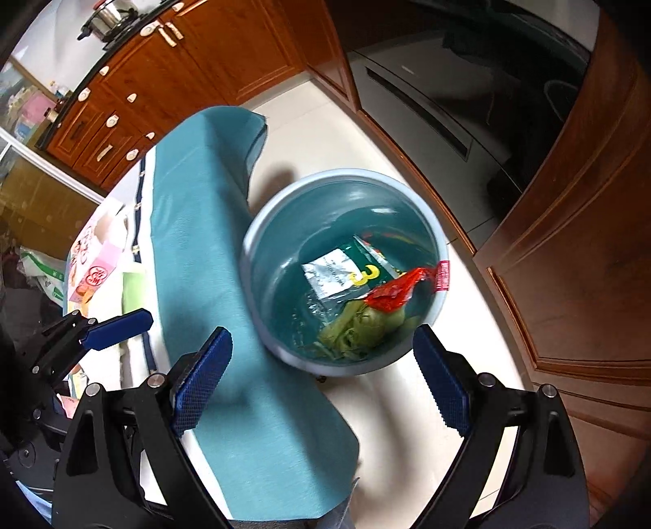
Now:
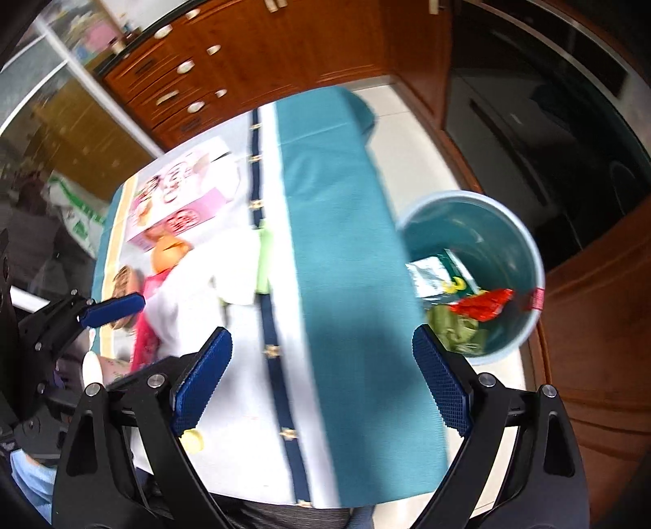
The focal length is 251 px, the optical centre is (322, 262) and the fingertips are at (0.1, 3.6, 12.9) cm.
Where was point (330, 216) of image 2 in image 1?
[176, 246]
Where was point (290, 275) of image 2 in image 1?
[155, 308]
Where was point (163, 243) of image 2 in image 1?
[85, 297]
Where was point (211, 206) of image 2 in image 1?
[110, 259]
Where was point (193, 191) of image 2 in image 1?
[96, 250]
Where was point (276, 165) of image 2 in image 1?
[149, 208]
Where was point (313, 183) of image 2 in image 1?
[168, 218]
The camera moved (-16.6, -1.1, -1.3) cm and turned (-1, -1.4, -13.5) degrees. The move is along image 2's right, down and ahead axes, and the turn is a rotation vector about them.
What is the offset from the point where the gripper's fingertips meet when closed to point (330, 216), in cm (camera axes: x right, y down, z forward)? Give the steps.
In image 1: (176, 246)
Lens distortion: too large to triangulate
Depth ~ 27.8 cm
Right of the camera = (x - centre x) * depth / focal length = (330 - 322) * 27.8 / 251 = 0.9 cm
Down from the camera = (y - centre y) * depth / focal length = (216 - 262) * 27.8 / 251 = -5.1 cm
From the fingertips = (right, down, depth) - fingertips = (0.9, -5.1, 27.8) - (0.1, 3.6, 12.9) = (0.8, -8.7, 14.9) cm
Between the fingers? no
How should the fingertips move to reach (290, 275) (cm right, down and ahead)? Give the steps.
In image 1: (155, 308)
Lens distortion: too large to triangulate
Depth ~ 26.5 cm
Right of the camera = (x - centre x) * depth / focal length = (290 - 322) * 26.5 / 251 = -3.4 cm
Down from the camera = (y - centre y) * depth / focal length = (275 - 262) * 26.5 / 251 = 1.4 cm
From the fingertips = (right, down, depth) - fingertips = (-3.4, 1.4, 26.5) - (0.1, 3.6, 12.9) = (-3.5, -2.2, 13.6) cm
Between the fingers? no
